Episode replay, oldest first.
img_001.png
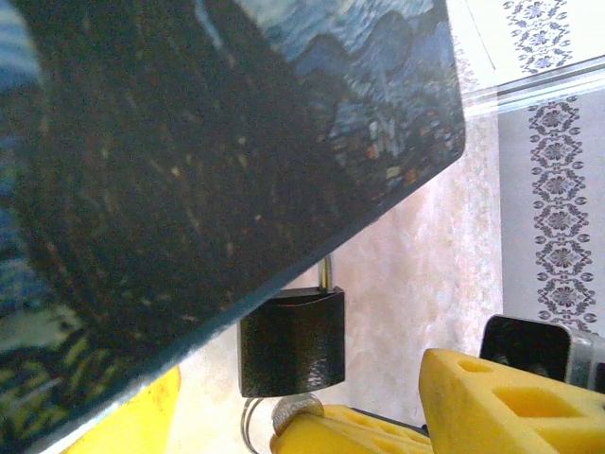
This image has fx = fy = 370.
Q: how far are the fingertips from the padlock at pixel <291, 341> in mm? roughly 9 mm
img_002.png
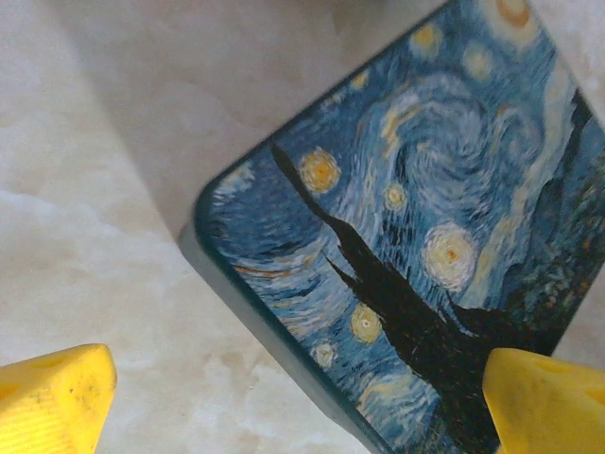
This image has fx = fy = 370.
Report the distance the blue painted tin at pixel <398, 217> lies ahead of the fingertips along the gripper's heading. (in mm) roughly 40 mm
